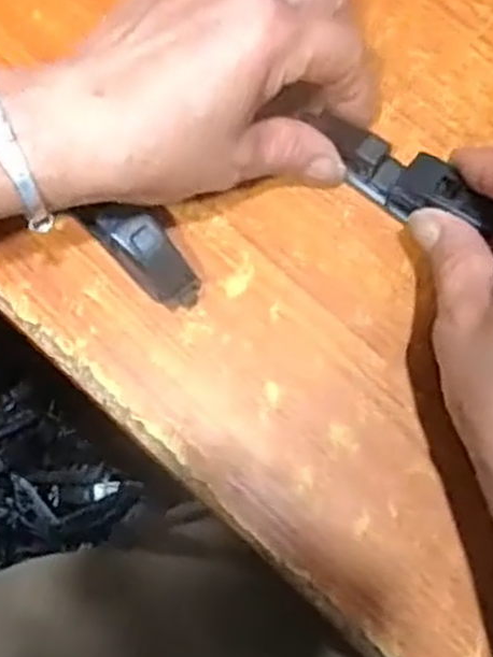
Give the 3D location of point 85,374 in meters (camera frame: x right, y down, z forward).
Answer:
(-0.064, 0.019, 0.335)

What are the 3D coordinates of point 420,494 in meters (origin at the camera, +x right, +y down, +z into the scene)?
(0.065, 0.063, 0.333)

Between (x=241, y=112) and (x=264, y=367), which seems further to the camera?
(x=264, y=367)

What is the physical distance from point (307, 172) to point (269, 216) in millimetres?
24

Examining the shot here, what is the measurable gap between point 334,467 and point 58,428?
41.9cm

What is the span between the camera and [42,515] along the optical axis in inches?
26.93

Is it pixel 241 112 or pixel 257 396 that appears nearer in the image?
pixel 241 112

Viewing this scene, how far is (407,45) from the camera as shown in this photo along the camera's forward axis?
0.38 m

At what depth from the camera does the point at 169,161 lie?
0.961 ft

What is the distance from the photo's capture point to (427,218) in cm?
33.4

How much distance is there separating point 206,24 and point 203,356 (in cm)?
12.5

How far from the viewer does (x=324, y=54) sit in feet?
1.00

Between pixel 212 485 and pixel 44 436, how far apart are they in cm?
40.7

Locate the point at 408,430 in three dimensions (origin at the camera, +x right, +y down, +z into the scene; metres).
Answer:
(0.062, 0.040, 0.340)

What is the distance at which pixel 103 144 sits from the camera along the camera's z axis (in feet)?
0.93

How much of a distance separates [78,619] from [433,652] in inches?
6.42

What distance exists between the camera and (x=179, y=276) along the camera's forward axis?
13.27 inches

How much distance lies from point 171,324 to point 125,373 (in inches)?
1.08

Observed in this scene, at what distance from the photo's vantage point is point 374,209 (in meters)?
0.36

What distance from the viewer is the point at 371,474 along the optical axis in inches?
13.20
